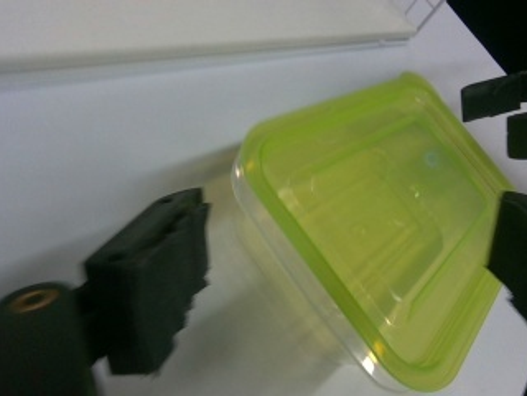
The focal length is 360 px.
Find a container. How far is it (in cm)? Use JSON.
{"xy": [368, 182], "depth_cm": 22.1}
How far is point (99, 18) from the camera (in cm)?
16.2
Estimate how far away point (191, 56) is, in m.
0.19
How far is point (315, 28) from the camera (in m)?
0.25
